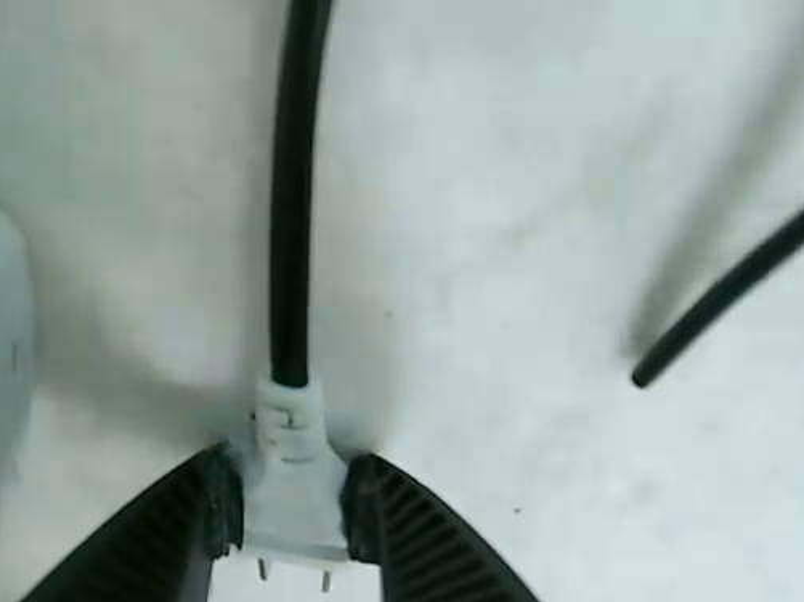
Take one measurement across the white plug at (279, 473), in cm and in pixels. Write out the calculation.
Actual size ≈ 1.8 cm
Endpoints: (240, 474), (346, 472)
Size in the image = √((346 − 240)² + (474 − 472)²) = 106 px
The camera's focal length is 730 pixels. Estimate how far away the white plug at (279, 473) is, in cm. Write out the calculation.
Depth = focal length × actual size / size in the image = 730 × 1.8 / 106 = 12.4 cm
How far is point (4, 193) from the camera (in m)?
0.092
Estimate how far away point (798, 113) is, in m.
0.075
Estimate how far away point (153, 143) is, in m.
0.084
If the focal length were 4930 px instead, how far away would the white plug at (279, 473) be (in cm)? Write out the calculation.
Depth = focal length × actual size / size in the image = 4930 × 1.8 / 106 = 83.7 cm
